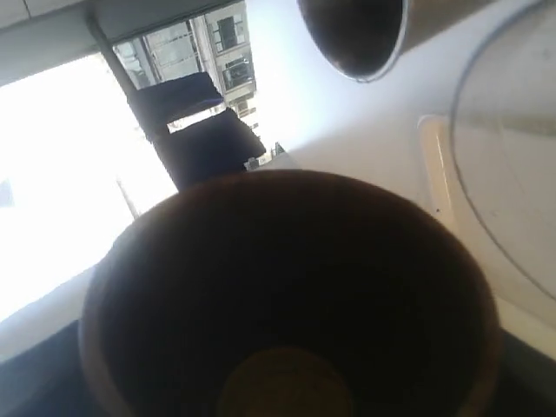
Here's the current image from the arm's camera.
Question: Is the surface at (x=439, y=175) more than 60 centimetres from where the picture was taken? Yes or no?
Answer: No

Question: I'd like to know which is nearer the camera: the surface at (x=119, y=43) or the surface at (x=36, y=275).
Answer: The surface at (x=119, y=43)

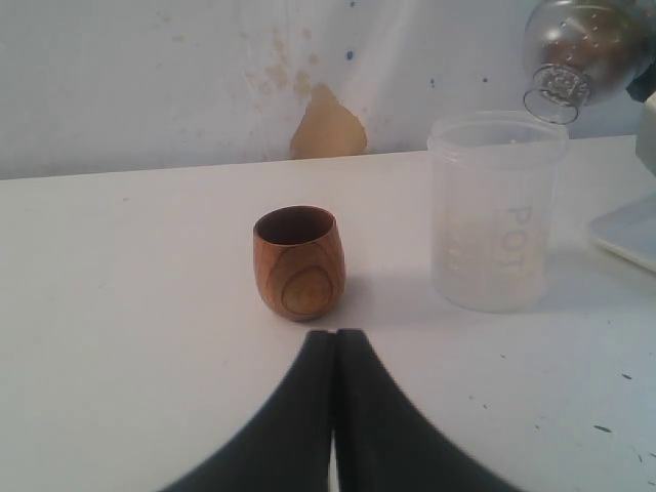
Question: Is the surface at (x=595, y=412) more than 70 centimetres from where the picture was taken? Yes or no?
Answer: No

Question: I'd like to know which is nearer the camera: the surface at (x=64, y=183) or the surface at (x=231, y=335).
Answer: The surface at (x=231, y=335)

